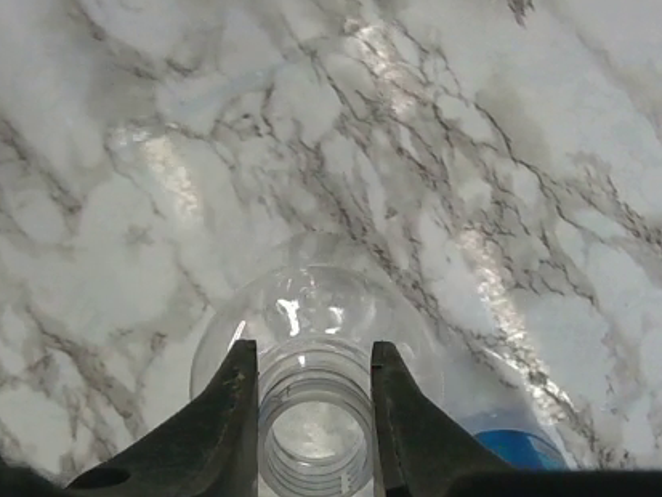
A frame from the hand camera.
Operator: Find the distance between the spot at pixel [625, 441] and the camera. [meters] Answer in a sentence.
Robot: It's about 0.339 m away.
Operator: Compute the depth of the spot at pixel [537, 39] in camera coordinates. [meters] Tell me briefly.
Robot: About 0.324 m.
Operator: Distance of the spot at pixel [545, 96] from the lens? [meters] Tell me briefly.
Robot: 0.326 m, roughly.
